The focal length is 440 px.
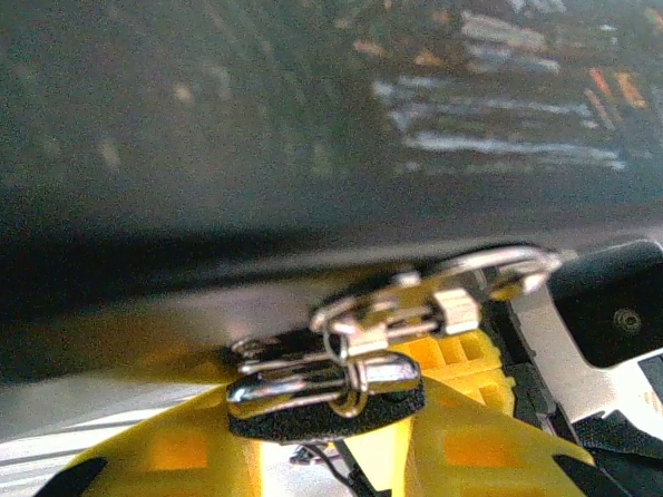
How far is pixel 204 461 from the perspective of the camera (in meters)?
0.061

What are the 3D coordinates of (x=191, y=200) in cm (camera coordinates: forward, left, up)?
(4.0, 1.3, 0.5)

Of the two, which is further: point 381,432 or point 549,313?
point 549,313

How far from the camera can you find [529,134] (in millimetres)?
57

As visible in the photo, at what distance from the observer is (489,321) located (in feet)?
0.568

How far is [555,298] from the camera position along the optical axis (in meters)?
0.166

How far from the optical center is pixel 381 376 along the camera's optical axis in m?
0.071

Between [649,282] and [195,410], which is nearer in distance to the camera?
[195,410]

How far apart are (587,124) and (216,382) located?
3.14 inches

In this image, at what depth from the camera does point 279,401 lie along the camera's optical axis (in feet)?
0.235

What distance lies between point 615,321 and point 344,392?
0.395ft

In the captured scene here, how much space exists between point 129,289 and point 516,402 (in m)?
0.147

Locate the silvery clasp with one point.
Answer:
[464, 274]

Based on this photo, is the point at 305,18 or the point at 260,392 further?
the point at 260,392

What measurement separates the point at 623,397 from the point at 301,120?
17.4cm

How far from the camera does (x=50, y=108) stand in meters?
0.035

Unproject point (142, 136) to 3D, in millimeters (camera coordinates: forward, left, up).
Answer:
(38, 17, 10)

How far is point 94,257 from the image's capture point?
1.51 inches
